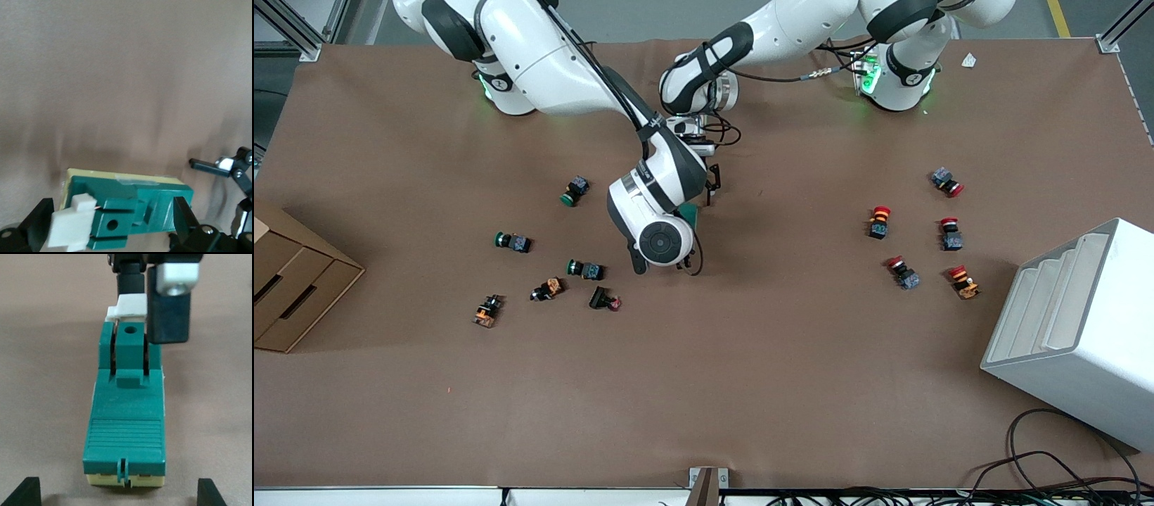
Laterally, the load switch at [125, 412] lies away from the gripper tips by 0.005 meters to the right.
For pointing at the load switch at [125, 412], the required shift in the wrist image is up.
